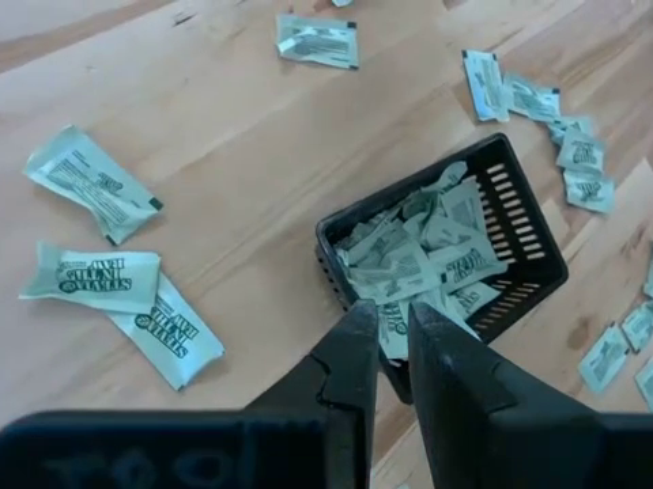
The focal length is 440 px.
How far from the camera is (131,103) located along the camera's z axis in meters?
0.26

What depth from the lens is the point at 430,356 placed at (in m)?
0.09

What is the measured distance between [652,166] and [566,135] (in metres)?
0.14

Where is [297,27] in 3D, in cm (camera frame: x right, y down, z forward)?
(-2.0, -15.0, 30.8)

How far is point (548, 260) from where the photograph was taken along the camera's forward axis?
0.961ft

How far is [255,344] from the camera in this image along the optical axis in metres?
0.27

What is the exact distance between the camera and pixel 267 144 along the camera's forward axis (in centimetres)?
28.9

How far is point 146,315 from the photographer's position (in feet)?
0.81

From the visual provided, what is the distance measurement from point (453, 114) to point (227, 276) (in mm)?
218

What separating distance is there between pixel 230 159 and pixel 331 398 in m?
0.24

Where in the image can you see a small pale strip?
(391, 323)

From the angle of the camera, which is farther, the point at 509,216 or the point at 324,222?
the point at 509,216

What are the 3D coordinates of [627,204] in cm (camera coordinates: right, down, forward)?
(29.6, -4.0, 41.1)

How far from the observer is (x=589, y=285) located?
377mm

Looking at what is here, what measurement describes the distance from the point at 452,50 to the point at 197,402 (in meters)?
0.32

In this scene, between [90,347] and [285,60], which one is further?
[285,60]

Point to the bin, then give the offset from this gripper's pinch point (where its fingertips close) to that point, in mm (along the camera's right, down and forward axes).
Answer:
[517, 258], offset (121, -10, 203)

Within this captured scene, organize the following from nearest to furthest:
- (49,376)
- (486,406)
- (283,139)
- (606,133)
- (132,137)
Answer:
(486,406) → (49,376) → (132,137) → (283,139) → (606,133)

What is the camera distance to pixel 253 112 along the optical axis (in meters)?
0.29
